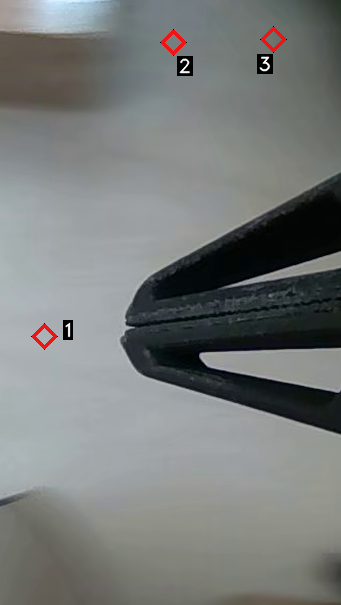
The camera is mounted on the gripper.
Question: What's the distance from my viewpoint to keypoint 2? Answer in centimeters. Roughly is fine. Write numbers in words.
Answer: Sixty-six centimetres.

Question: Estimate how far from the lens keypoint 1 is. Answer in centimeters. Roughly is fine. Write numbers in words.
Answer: Sixty-four centimetres.

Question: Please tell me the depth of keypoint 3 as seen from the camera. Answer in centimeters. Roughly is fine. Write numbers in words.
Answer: Sixty-seven centimetres.

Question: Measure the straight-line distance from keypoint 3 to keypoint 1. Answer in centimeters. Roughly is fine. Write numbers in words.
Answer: Thirty-six centimetres.

